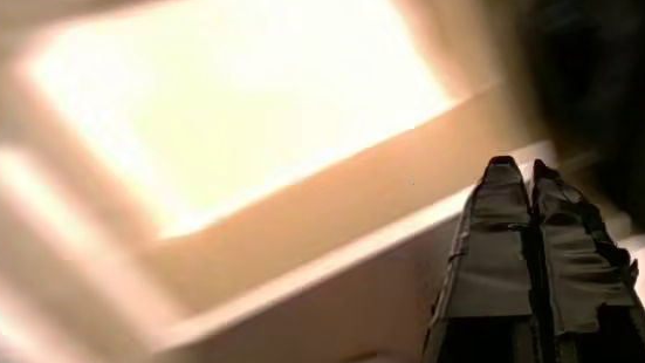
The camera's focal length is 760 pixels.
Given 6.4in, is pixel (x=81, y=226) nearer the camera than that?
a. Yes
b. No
b
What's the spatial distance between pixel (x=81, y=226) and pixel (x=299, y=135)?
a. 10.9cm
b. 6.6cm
a
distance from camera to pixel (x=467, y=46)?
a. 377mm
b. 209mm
a
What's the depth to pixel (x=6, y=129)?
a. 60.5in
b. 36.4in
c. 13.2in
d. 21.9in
c
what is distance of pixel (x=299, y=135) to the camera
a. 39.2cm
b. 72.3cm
a
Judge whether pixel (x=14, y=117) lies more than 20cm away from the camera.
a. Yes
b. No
a
